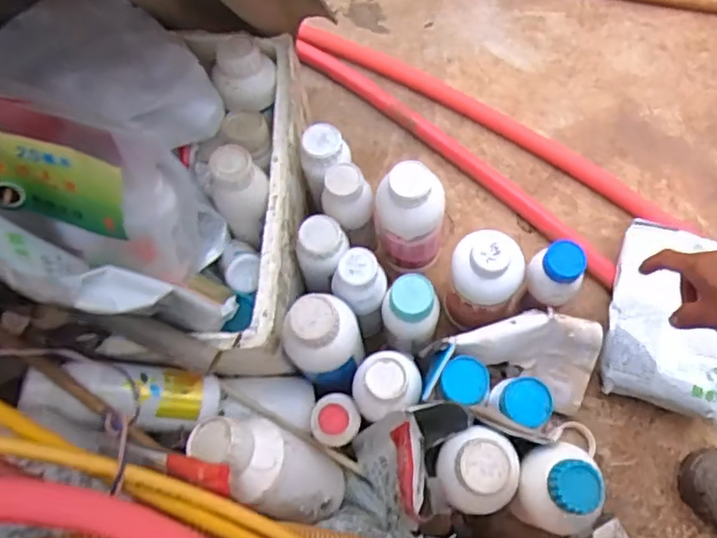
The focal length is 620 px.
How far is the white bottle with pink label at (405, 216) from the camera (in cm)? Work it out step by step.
Endpoints: (409, 160), (409, 271)
Actual size ≈ 14.9 cm
Apparent size = 271 - 160 = 111 px
Depth = focal length × actual size / apparent size = 620 × 14.9 / 111 = 83.2 cm
